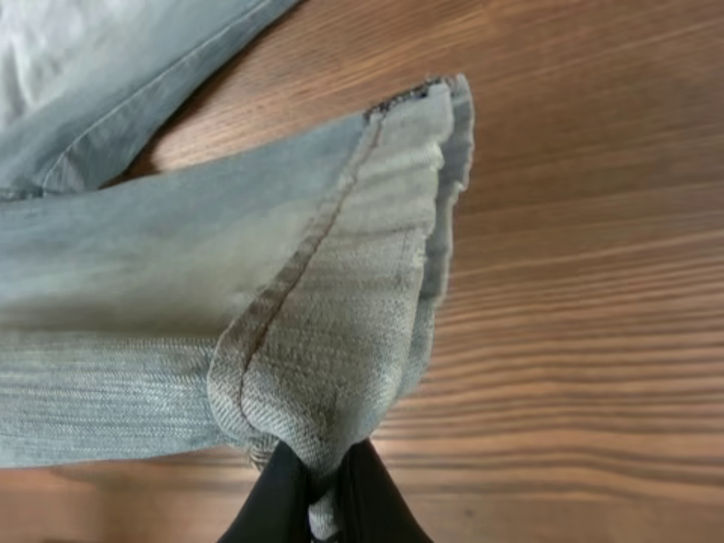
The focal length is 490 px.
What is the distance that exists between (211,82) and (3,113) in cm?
18.8

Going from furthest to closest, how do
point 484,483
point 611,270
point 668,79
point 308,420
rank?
point 484,483
point 611,270
point 668,79
point 308,420

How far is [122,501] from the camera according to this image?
0.45 meters

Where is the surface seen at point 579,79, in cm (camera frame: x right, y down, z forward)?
(10.3, -9.2, 23.8)

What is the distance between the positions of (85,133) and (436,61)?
24.4 centimetres

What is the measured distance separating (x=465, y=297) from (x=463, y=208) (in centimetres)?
5.1

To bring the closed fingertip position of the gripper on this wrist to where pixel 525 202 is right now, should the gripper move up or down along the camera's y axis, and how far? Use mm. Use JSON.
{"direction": "up", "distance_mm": 70}

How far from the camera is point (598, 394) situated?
0.27 metres

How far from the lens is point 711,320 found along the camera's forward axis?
246 millimetres

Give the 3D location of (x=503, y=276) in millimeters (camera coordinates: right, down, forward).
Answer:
(77, 3, 274)

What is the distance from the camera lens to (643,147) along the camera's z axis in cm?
23.7

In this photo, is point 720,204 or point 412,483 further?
point 412,483

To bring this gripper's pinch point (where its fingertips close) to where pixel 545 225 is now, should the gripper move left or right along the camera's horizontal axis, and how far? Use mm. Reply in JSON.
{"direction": "right", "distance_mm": 101}

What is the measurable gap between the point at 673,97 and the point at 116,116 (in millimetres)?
322

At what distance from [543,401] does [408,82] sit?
7.65 inches

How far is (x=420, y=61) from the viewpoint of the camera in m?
0.26

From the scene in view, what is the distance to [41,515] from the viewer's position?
0.51 metres

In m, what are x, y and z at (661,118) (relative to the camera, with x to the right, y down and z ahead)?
(0.137, -0.070, 0.231)

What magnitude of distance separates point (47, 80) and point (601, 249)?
380mm

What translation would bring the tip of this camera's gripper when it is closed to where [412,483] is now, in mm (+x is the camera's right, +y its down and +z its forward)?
(39, 107, 235)

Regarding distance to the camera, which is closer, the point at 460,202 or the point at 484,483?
the point at 460,202

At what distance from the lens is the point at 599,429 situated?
0.911ft

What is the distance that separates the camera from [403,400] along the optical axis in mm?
316

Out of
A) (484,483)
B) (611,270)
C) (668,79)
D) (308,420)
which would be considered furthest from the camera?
(484,483)

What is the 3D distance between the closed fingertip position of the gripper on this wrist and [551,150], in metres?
0.21

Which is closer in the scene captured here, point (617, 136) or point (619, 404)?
point (617, 136)

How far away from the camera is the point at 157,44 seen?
29.8 cm
